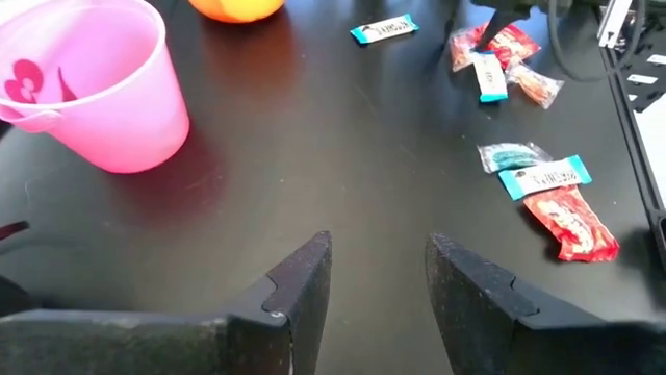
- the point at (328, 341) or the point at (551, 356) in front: the point at (551, 356)
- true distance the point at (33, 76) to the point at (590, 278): 21.9 inches
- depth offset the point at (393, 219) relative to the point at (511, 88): -3.9 inches
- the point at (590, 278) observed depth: 12.5 inches
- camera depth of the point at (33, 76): 12.3 inches
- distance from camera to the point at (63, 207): 12.9 inches
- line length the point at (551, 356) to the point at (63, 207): 16.1 inches
